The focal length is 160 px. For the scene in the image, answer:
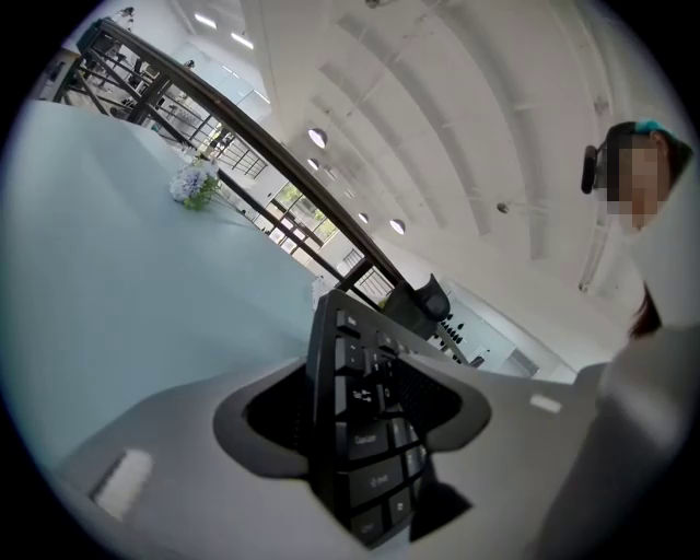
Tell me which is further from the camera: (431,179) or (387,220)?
(387,220)

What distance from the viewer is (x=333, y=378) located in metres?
0.086

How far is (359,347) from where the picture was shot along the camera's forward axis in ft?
0.347

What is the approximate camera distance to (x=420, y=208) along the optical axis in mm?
4305

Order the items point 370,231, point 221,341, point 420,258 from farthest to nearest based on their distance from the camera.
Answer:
1. point 370,231
2. point 420,258
3. point 221,341

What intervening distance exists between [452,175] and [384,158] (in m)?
1.838

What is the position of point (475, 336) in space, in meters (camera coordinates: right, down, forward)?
(3.406, 1.638, 3.812)

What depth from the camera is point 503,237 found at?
2700 mm

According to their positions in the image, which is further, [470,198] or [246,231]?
[470,198]

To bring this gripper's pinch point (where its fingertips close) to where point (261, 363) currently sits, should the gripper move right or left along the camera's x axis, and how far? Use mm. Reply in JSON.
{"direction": "left", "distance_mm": 115}

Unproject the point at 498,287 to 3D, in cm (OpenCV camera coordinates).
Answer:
(292.6, 19.5, 267.3)

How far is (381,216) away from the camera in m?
6.013

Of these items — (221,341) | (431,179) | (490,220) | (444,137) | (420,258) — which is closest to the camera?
(221,341)

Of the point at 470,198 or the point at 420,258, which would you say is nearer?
the point at 470,198

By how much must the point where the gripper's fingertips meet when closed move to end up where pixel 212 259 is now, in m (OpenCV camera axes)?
(-0.233, -0.082, 0.109)

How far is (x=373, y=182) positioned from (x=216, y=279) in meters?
5.605

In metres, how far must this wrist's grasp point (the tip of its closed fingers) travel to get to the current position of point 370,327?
0.021

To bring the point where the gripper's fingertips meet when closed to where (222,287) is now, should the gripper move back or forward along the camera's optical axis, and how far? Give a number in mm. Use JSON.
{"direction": "forward", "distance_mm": 92}

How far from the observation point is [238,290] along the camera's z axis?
0.228 meters

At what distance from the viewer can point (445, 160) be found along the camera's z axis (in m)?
2.543

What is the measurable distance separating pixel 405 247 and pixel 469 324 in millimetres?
3073

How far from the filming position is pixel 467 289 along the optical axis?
10.307ft

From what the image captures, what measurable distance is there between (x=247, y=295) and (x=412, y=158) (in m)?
4.204

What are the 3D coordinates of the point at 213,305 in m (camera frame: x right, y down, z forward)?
(-0.172, 0.035, 0.168)

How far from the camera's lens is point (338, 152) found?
4.441 meters

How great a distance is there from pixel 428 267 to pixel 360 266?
4007 millimetres
